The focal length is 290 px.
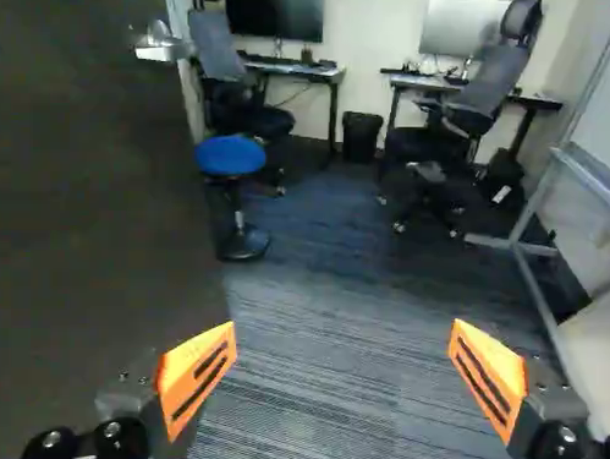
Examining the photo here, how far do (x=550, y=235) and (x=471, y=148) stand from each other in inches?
32.42

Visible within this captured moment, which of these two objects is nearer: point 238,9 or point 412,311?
point 412,311

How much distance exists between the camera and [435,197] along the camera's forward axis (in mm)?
2281

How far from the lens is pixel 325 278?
5.044ft

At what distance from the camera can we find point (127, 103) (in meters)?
0.601

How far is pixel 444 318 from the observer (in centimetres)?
131.0

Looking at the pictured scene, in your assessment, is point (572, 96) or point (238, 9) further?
point (238, 9)

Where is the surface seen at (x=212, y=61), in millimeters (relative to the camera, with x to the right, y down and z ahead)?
(-572, -1042, 2028)

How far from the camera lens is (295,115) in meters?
3.225

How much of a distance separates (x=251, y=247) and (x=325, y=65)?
6.488ft

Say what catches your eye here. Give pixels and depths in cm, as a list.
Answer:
- door [49,227]: 43.7 cm
- blue stool [229,156]: 139.1 cm

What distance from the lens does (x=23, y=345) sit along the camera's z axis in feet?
1.294

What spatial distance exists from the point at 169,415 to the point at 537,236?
231.0cm

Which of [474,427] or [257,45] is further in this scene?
[257,45]

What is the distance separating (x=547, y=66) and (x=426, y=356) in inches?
105.00

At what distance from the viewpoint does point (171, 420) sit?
125 millimetres

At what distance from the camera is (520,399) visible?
10.1cm

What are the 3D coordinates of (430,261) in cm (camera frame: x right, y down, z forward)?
(75.1, 18.8, 166.9)
